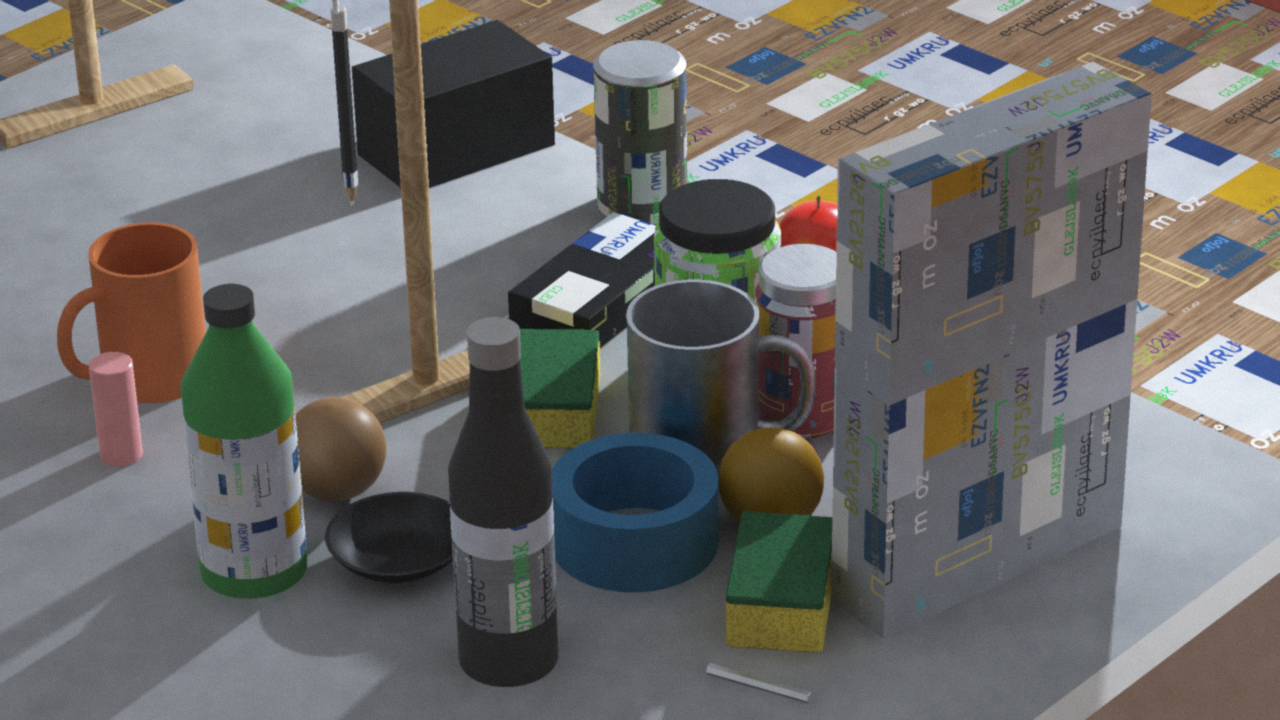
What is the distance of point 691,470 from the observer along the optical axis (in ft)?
7.14

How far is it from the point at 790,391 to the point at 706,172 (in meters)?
1.70

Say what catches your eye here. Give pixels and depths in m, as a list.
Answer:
- bottle [243,454]: 2.091 m

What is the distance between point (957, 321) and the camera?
2.01m

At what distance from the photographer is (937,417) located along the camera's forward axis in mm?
2041

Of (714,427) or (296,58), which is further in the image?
(296,58)

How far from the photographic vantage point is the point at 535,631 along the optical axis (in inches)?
80.90

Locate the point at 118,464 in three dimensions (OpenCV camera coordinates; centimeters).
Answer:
(-34.0, 6.8, 227.1)

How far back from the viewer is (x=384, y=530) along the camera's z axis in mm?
2199

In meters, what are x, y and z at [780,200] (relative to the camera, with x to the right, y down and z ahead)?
(0.157, -0.178, 3.893)

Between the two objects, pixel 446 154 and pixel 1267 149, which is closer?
pixel 446 154

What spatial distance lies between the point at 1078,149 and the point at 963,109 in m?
2.06

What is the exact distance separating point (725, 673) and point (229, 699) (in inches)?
11.59

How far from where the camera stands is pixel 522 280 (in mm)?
2462

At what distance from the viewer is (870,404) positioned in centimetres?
202.7

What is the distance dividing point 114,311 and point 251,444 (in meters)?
0.26

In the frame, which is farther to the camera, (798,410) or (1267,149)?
(1267,149)

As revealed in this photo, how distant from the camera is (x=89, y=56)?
2.65 meters
